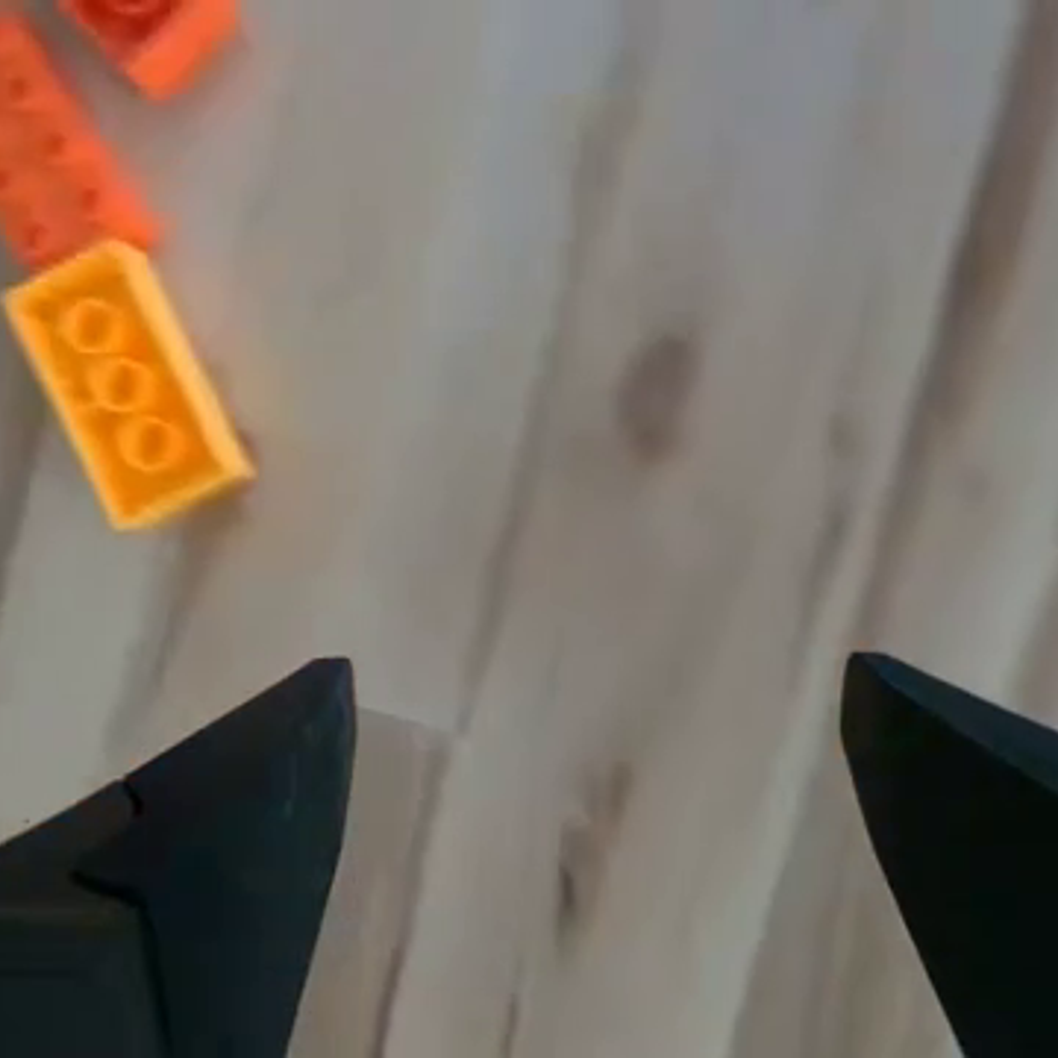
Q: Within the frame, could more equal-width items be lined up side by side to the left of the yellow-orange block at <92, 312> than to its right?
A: no
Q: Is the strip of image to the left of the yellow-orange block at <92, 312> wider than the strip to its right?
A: no
